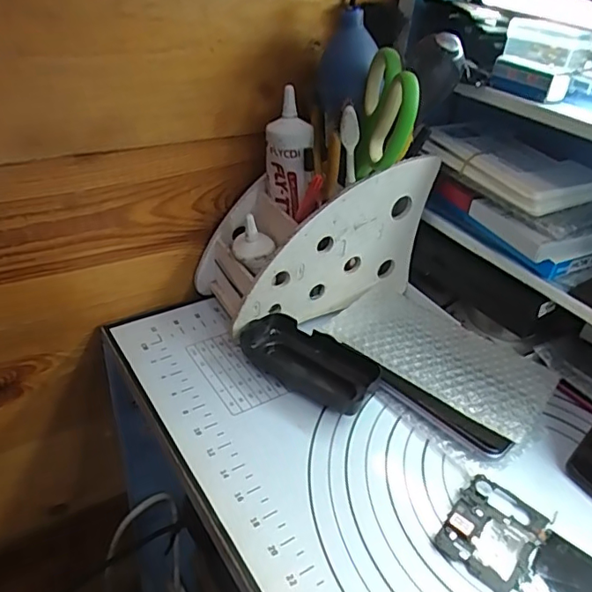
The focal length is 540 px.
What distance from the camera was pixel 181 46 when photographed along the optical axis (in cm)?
35.8

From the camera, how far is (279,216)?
44.5 cm

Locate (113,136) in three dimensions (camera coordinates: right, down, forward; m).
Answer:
(-0.125, -0.109, 0.368)

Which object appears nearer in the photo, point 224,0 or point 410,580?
point 410,580

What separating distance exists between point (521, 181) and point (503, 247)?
5.3 cm

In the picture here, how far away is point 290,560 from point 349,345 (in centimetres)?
17.0

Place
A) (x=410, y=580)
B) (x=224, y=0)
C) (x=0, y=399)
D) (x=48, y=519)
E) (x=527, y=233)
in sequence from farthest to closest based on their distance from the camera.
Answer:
(x=48, y=519), (x=0, y=399), (x=527, y=233), (x=224, y=0), (x=410, y=580)

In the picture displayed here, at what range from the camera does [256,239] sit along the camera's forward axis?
433mm

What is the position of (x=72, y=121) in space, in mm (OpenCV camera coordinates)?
(-144, -113, 348)

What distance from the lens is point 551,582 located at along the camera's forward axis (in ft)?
1.012

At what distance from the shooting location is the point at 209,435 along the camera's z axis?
373mm

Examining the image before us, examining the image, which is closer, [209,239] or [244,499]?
[244,499]

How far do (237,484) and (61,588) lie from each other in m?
0.412

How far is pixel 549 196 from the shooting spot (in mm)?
379

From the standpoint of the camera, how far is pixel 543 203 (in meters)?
0.381

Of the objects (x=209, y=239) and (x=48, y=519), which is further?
(x=48, y=519)

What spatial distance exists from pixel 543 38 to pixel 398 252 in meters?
0.195

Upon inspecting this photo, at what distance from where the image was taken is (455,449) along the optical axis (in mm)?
375

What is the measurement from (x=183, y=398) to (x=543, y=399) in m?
0.264

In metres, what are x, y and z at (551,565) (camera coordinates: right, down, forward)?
(0.151, 0.158, 0.316)

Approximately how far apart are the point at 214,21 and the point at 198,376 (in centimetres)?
25.2

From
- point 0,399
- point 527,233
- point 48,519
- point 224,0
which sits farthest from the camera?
point 48,519

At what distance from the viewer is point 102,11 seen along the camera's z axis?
307 millimetres
